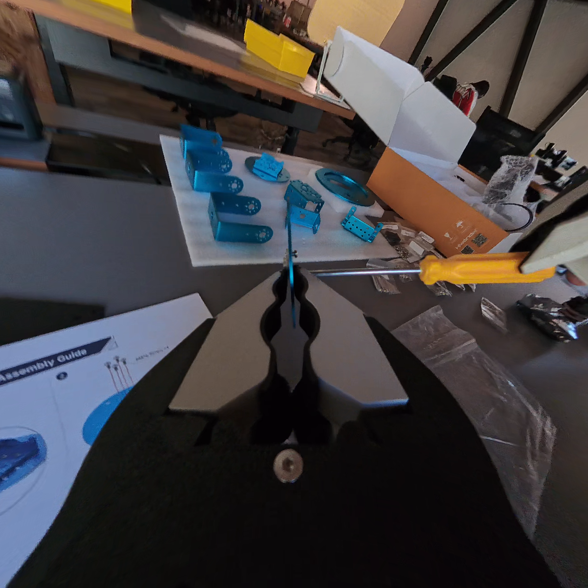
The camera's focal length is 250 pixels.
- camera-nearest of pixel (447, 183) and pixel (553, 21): pixel (447, 183)
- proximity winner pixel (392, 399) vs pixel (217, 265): pixel (392, 399)
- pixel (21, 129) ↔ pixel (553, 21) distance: 774.9 centimeters
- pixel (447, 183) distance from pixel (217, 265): 56.8 centimeters
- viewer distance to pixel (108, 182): 27.9 centimeters
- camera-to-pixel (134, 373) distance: 16.6 centimeters
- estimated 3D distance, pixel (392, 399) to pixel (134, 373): 16.9 centimeters
